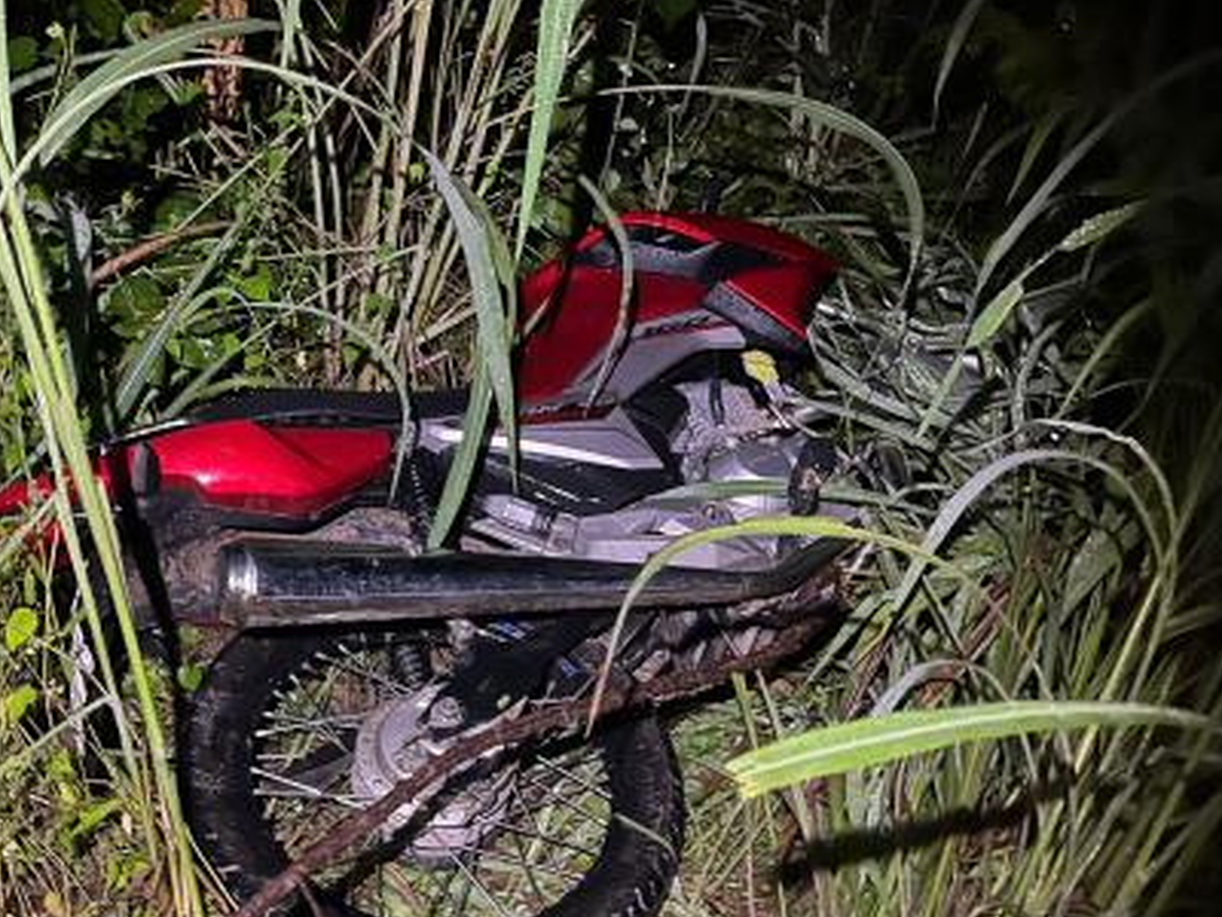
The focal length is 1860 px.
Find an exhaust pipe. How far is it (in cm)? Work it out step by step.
Position in the image: (465, 582)
Endpoints: (221, 588), (838, 551)
Size in pixels = sqrt((838 - 221)^2 + (588 - 551)^2) = 618 px
True size: about 77.1 cm
Depth = focal length * true size / size in pixels = 1860 * 77.1 / 618 = 232.0 cm
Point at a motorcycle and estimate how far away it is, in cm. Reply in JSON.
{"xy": [487, 615], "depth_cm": 239.0}
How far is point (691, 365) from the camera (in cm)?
273.9
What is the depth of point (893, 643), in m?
2.621
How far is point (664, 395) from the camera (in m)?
2.708
